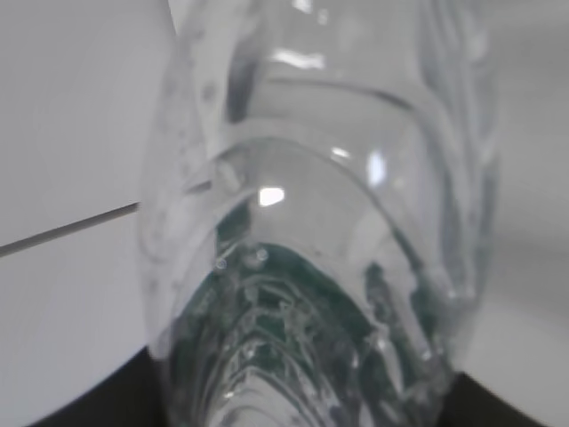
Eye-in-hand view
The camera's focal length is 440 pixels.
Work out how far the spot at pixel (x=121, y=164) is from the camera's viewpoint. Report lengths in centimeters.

37.1

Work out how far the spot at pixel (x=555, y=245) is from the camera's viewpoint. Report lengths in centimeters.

19.4

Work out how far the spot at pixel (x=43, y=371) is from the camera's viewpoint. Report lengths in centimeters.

35.1

